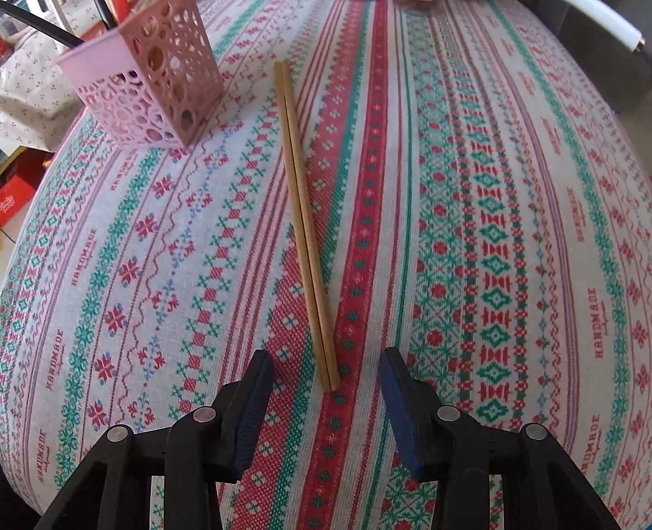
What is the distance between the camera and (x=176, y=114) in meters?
0.150

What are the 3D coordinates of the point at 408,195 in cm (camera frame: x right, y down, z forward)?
(4.2, -4.1, 14.8)

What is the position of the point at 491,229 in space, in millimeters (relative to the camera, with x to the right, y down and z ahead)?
(86, -23, 139)

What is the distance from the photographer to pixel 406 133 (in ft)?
0.533

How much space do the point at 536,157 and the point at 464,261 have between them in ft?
0.357

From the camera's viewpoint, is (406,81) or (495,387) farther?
(406,81)

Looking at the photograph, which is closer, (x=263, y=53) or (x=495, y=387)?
(x=495, y=387)

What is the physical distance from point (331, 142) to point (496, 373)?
15.0 centimetres

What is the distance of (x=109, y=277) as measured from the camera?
14.2cm

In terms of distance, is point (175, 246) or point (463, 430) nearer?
point (463, 430)

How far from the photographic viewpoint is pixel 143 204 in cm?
15.7

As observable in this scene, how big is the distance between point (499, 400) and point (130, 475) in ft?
0.462

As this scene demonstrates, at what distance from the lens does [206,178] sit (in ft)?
0.524

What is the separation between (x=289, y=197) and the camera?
0.491 ft

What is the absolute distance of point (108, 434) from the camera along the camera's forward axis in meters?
0.059

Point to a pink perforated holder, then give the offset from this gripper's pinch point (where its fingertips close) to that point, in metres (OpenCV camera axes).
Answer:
[150,82], offset (-0.098, -0.141, -0.012)

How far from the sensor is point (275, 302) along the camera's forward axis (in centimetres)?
13.3

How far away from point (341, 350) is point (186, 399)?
0.250 feet

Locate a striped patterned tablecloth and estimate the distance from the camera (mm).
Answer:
[448,203], 146 mm
